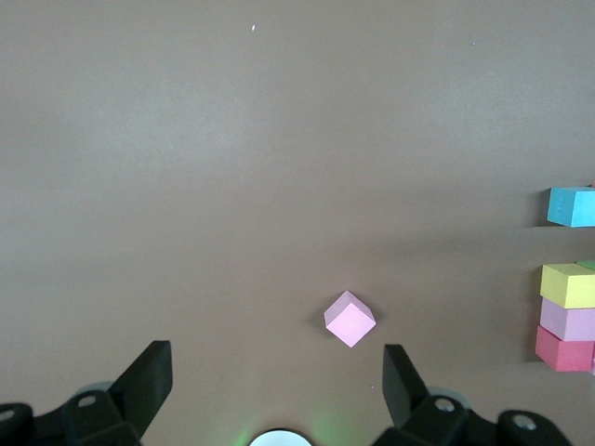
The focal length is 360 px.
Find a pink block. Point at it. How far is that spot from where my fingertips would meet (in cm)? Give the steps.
Where the fingertips would meet: at (277, 363), depth ≈ 16.4 cm
Pink block: at (348, 318), depth ≈ 61.3 cm
Ahead = object depth − fingertip depth = 61.3 − 16.4 = 44.9 cm
Right of the fingertips ≈ 9.2 cm
Down from the fingertips ≈ 9.3 cm
Distance = √(ahead² + right² + down²) = √(44.9² + 9.2² + 9.3²) = 46.8 cm
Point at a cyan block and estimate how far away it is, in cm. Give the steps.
Position in the image: (571, 209)
Edges: (571, 188), (571, 226)
Span in the image = 226 − 188 = 38 px
Actual span ≈ 6.2 cm
Distance = focal length × actual span ÷ span in the image = 360 × 6.2 ÷ 38 = 58.7 cm
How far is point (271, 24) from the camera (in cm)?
58.0
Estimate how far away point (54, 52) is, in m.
0.591
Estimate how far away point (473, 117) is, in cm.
60.5
